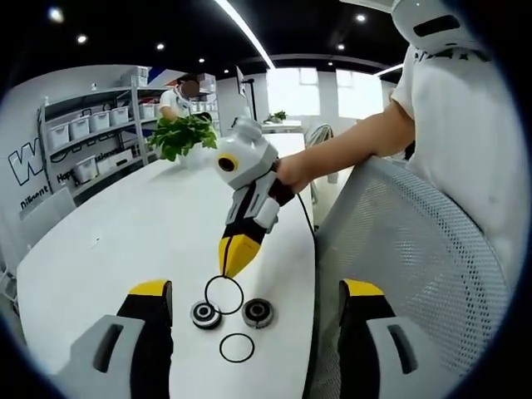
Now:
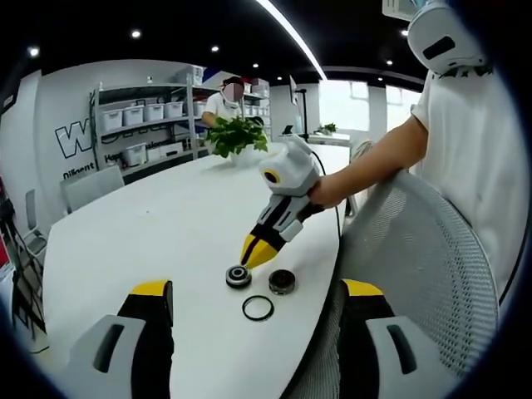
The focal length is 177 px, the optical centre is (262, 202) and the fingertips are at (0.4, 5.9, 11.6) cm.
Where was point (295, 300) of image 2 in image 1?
[278, 331]
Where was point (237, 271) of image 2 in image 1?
[202, 309]
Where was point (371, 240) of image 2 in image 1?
[355, 243]
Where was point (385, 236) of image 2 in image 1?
[369, 235]
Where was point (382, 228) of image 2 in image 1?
[365, 227]
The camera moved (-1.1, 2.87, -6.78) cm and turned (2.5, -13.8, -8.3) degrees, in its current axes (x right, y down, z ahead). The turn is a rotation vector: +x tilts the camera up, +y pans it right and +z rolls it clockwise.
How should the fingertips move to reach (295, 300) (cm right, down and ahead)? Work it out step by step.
Same point in image 1: (278, 331)
Lens distortion: too large to triangulate
Estimated depth ≈ 23.6 cm
Right of the camera ≈ 5.0 cm
Down from the camera ≈ 14.9 cm
Offset = (right, down, depth) − fingertips = (5.0, 14.9, 23.6) − (0.4, 5.9, 11.6) = (4.6, 9.0, 12.0) cm
Would closing now pinch that exact spot? no
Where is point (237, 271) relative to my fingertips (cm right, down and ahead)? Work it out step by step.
Same point in image 1: (202, 309)
Lens distortion: too large to triangulate
Estimated depth ≈ 27.4 cm
Right of the camera ≈ -4.2 cm
Down from the camera ≈ 11.3 cm
Offset = (right, down, depth) − fingertips = (-4.2, 11.3, 27.4) − (0.4, 5.9, 11.6) = (-4.6, 5.4, 15.8) cm
Would closing now pinch that exact spot? no
